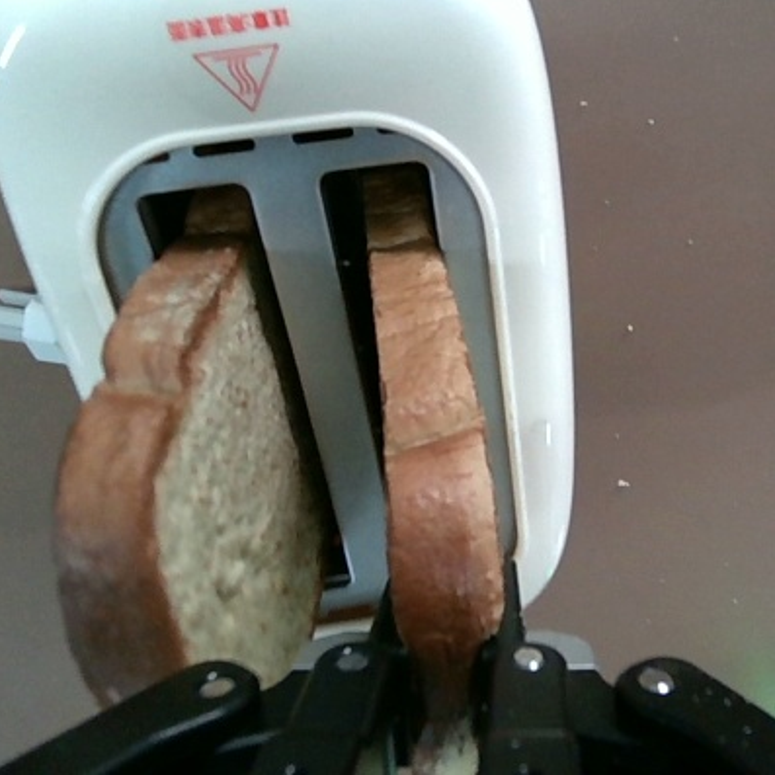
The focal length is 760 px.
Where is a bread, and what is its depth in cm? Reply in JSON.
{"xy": [446, 561], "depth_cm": 12.5}
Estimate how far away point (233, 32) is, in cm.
15.2
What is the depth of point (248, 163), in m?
0.17
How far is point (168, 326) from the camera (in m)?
0.15
